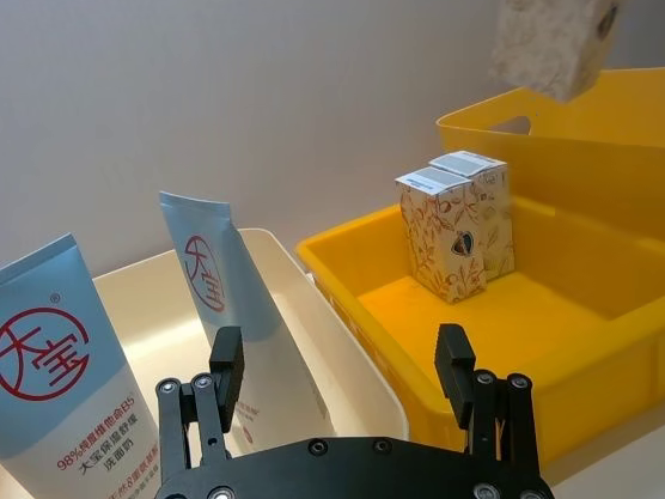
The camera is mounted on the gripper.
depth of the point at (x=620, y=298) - 31 cm.
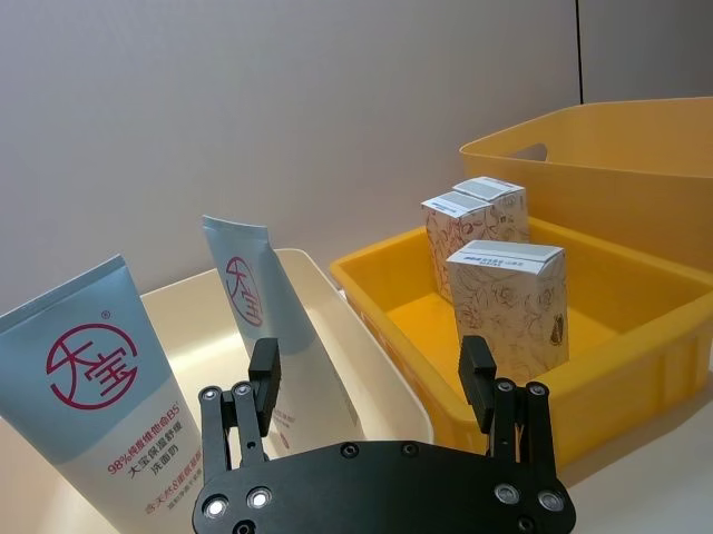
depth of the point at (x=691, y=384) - 25 cm.
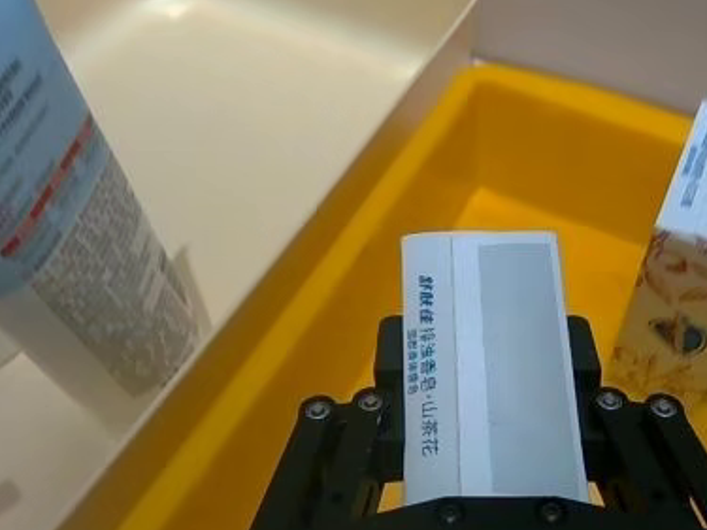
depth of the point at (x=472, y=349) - 15 cm.
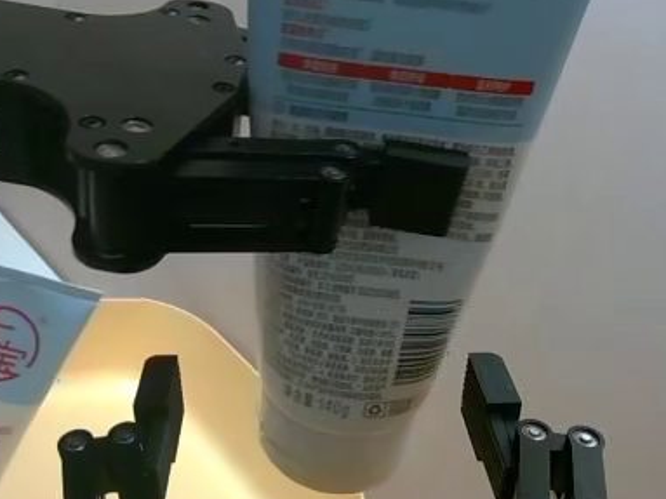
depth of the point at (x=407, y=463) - 47 cm.
